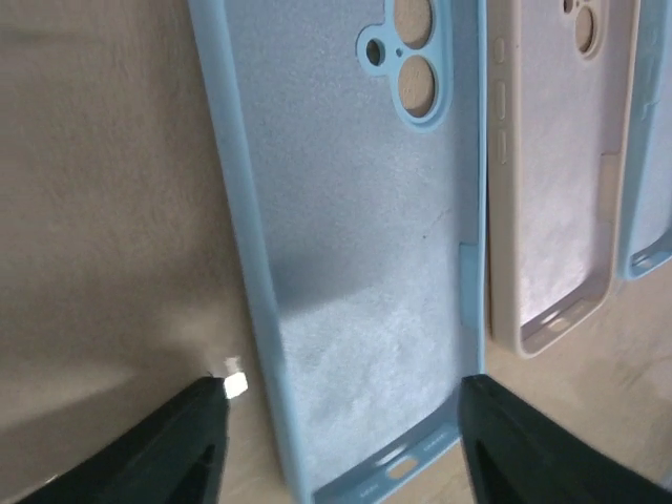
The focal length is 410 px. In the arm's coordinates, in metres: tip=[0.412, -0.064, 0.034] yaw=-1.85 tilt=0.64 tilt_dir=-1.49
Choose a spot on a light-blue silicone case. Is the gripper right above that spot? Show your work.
Light-blue silicone case: at (355, 194)
Spot straight below the gripper: (304, 366)
Gap right in the image ≈ 0.016 m
Gap up in the image ≈ 0.044 m
Image right, in the arm's axes = (cos(yaw), sin(yaw)) = (cos(-1.85), sin(-1.85)) = (-0.276, -0.961)
Image up, in the arm's axes = (-sin(yaw), cos(yaw)) = (0.961, -0.276)
Move = gap right × image right + gap up × image up = 0.016 × (-0.276, -0.961) + 0.044 × (0.961, -0.276) = (0.038, -0.028) m
Goal = tip + move = (0.412, -0.064) + (0.038, -0.028) = (0.450, -0.092) m
Distance to move = √(0.038² + (-0.028)²) = 0.047 m
Lined up (within 0.02 m)? 0.047 ≥ 0.02, so no
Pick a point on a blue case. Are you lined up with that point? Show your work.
Blue case: at (645, 249)
Spot straight below the gripper: (304, 366)
Gap right in the image ≈ 0.221 m
Gap up in the image ≈ 0.001 m
Image right, in the arm's axes = (cos(yaw), sin(yaw)) = (cos(-1.85), sin(-1.85)) = (-0.276, -0.961)
Image up, in the arm's axes = (-sin(yaw), cos(yaw)) = (0.961, -0.276)
Move = gap right × image right + gap up × image up = 0.221 × (-0.276, -0.961) + 0.001 × (0.961, -0.276) = (-0.060, -0.213) m
Goal = tip + move = (0.412, -0.064) + (-0.060, -0.213) = (0.352, -0.277) m
Distance to move = √((-0.060)² + (-0.213)²) = 0.221 m
Lined up (within 0.02 m)? 0.221 ≥ 0.02, so no
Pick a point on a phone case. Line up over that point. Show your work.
Phone case: at (557, 97)
Spot straight below the gripper: (304, 366)
Gap right in the image ≈ 0.110 m
Gap up in the image ≈ 0.075 m
Image right, in the arm's axes = (cos(yaw), sin(yaw)) = (cos(-1.85), sin(-1.85)) = (-0.276, -0.961)
Image up, in the arm's axes = (-sin(yaw), cos(yaw)) = (0.961, -0.276)
Move = gap right × image right + gap up × image up = 0.110 × (-0.276, -0.961) + 0.075 × (0.961, -0.276) = (0.042, -0.126) m
Goal = tip + move = (0.412, -0.064) + (0.042, -0.126) = (0.454, -0.190) m
Distance to move = √(0.042² + (-0.126)²) = 0.133 m
Lined up already (within 0.02 m)? 0.133 ≥ 0.02, so no
